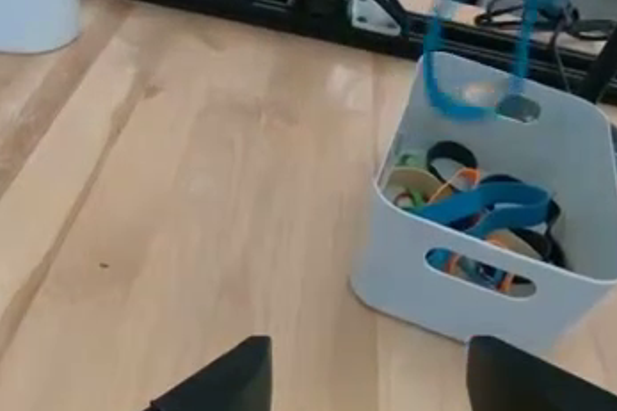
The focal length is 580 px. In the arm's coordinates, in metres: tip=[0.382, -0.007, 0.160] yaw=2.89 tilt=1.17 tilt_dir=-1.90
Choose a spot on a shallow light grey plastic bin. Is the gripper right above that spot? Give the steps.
Shallow light grey plastic bin: at (552, 150)
Spot straight below the gripper: below the picture
Offset right in the picture: about 0.191 m
Offset up in the picture: about 0.299 m
Picture right, in the arm's axes = (cos(yaw), sin(yaw)) = (cos(2.89), sin(2.89)) = (-0.969, 0.249)
Picture up, in the arm's axes = (-sin(yaw), cos(yaw)) = (-0.249, -0.969)
Move = offset right * picture right + offset up * picture up = 0.191 * (-0.969, 0.249) + 0.299 * (-0.249, -0.969) = (-0.260, -0.242) m
New position = tip + move = (0.382, -0.007) + (-0.260, -0.242) = (0.122, -0.249) m
Length of the move = sqrt((-0.260)^2 + (-0.242)^2) = 0.355 m
Lined up (within 0.02 m)? 0.355 >= 0.02, so no
